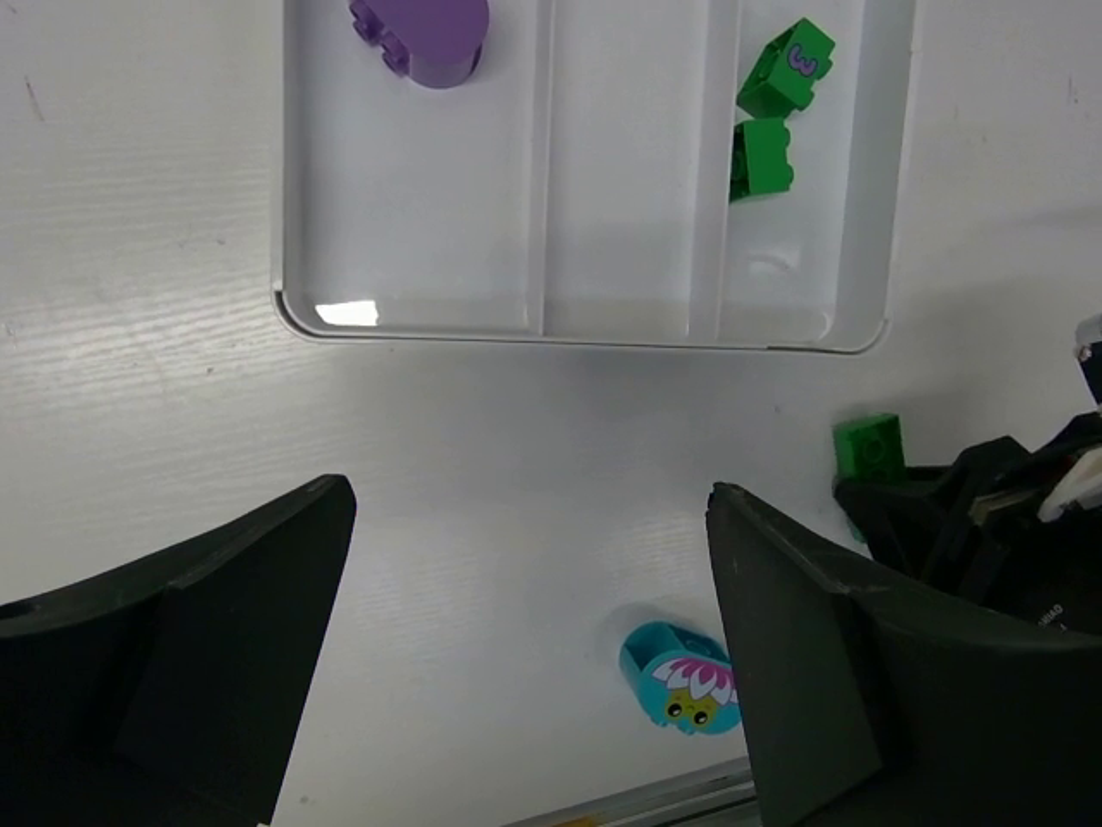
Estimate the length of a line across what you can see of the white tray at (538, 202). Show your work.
Real size ≈ 27.3 cm
Opposite edges: (280, 160), (897, 176)
Size in the image = √((897 - 280)² + (176 - 160)²) = 617 px
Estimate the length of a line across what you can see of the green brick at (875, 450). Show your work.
Real size ≈ 3.4 cm
Opposite edges: (835, 455), (902, 447)
Size in the image = √((902 - 835)² + (455 - 447)²) = 67 px
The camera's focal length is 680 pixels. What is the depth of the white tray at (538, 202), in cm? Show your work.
Depth = focal length · real size / size in the image = 680 · 27.3 / 617 = 30.1 cm
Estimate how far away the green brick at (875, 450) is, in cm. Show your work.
Depth = focal length · real size / size in the image = 680 · 3.4 / 67 = 34.5 cm
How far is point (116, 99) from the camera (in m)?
0.270
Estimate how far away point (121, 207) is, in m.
0.276
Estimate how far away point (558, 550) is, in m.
0.338
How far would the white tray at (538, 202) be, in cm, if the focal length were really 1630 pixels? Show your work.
Depth = focal length · real size / size in the image = 1630 · 27.3 / 617 = 72.1 cm
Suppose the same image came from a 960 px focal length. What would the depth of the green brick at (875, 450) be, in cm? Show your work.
Depth = focal length · real size / size in the image = 960 · 3.4 / 67 = 48.7 cm
